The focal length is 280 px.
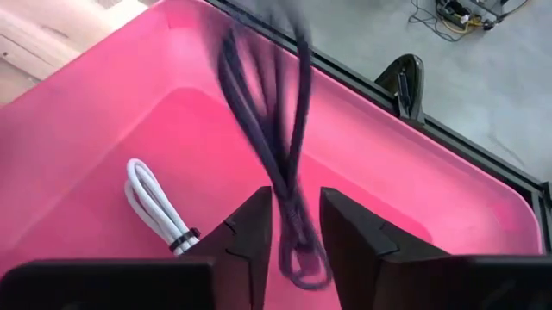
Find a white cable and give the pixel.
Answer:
(156, 207)

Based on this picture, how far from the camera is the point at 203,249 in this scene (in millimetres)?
61

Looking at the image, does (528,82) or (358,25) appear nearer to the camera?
(358,25)

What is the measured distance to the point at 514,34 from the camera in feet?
7.880

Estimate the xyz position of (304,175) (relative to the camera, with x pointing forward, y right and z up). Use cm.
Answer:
(20.6, 2.2, -1.6)

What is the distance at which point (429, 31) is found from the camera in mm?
2058

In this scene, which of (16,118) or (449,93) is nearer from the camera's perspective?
(16,118)

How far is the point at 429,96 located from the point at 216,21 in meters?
1.858

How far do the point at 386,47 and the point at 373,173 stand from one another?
187.7cm

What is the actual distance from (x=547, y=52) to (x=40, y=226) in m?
3.502

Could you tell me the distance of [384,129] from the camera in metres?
0.172

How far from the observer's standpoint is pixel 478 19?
2.197m

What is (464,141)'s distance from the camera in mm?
251

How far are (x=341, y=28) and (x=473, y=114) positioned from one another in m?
0.999

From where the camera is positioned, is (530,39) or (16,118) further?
(530,39)

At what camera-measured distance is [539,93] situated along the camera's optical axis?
207.2 cm

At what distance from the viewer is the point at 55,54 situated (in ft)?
0.642

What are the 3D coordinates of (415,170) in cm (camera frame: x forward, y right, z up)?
(18.4, 9.3, -1.2)

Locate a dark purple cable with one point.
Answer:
[282, 145]
